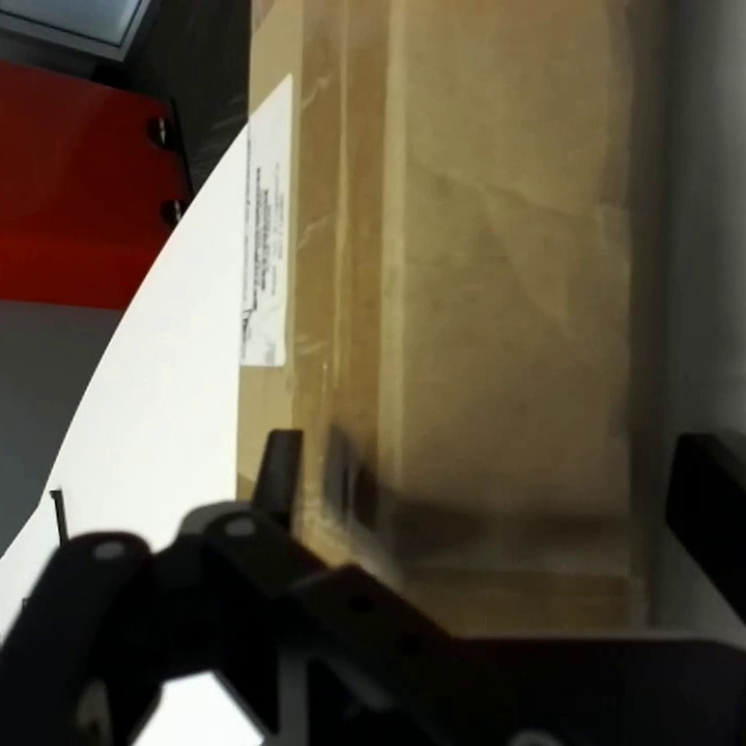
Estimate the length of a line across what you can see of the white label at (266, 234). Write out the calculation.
Real size ≈ 7.7 cm
Edges: (263, 366), (270, 93)
Size in the image = √((270 − 263)² + (366 − 93)²) = 273 px
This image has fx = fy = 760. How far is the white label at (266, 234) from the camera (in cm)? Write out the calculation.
Distance from the camera = focal length × real size / size in the image = 760 × 7.7 / 273 = 21.4 cm
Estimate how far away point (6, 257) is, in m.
1.868
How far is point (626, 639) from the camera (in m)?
0.096
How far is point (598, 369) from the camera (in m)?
0.138
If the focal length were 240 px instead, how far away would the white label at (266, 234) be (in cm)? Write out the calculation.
Distance from the camera = focal length × real size / size in the image = 240 × 7.7 / 273 = 6.8 cm
